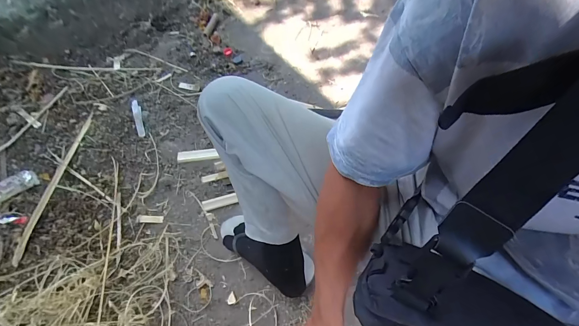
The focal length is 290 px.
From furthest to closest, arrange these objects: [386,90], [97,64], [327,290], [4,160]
[97,64] → [4,160] → [327,290] → [386,90]

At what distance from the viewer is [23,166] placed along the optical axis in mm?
820

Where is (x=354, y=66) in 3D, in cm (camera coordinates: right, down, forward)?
(21.8, -32.3, 96.6)

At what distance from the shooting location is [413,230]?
0.387 m

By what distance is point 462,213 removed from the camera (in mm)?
197

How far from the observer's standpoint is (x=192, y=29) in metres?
1.146

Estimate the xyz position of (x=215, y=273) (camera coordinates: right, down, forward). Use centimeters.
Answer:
(-18.2, 27.4, 71.5)

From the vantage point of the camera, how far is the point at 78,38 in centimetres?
110.7

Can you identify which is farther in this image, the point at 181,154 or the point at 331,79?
the point at 331,79

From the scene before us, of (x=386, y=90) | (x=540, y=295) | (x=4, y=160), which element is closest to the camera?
(x=386, y=90)

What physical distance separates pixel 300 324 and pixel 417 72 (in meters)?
0.624

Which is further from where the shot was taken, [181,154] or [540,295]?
[181,154]

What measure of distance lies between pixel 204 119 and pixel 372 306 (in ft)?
1.137

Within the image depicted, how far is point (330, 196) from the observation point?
38.6cm

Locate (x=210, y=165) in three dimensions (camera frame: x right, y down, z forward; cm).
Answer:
(-22.5, 0.7, 82.8)

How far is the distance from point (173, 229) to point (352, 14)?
0.981 m

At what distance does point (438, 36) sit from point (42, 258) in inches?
35.96

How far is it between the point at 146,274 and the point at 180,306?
113 mm

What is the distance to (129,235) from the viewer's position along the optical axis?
0.767 m

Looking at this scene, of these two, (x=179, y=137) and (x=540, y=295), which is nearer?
(x=540, y=295)

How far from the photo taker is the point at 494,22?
16.3 centimetres

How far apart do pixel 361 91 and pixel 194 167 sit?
2.191 ft

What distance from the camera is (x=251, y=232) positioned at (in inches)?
23.18
